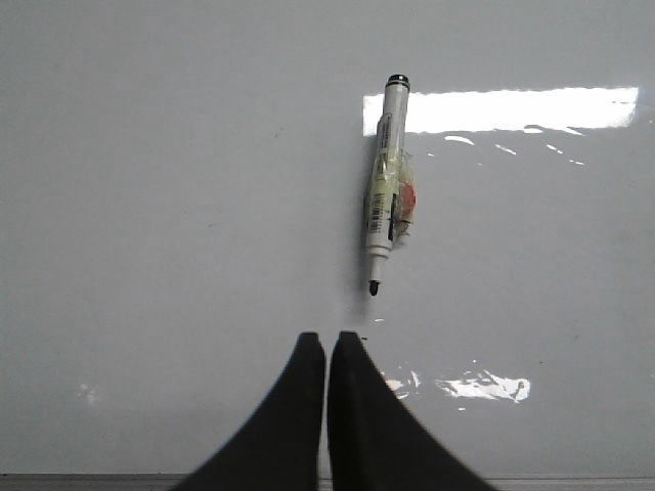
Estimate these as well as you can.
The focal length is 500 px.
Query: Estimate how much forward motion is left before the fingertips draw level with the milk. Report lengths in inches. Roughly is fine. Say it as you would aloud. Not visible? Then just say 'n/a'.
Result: n/a
